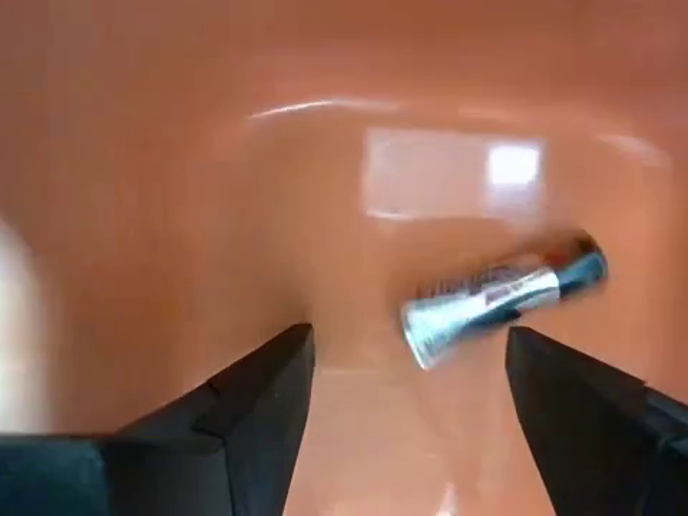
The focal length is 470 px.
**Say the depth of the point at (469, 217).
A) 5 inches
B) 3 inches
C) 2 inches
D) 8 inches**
A) 5 inches

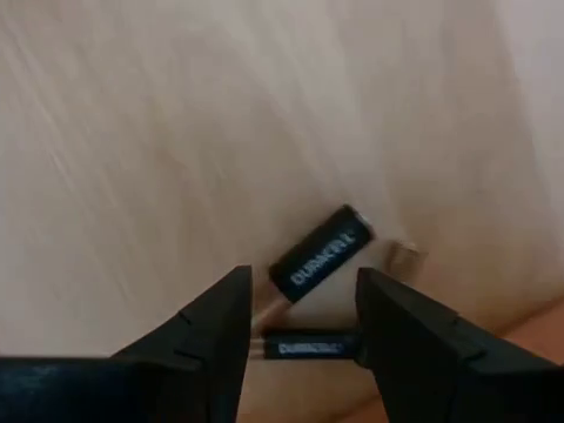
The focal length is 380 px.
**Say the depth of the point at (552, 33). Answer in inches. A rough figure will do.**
5 inches

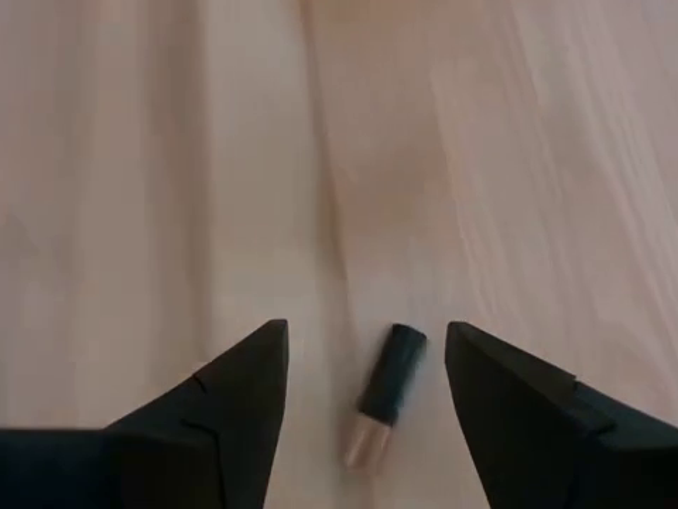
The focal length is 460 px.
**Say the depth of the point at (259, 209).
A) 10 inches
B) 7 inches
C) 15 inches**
B) 7 inches

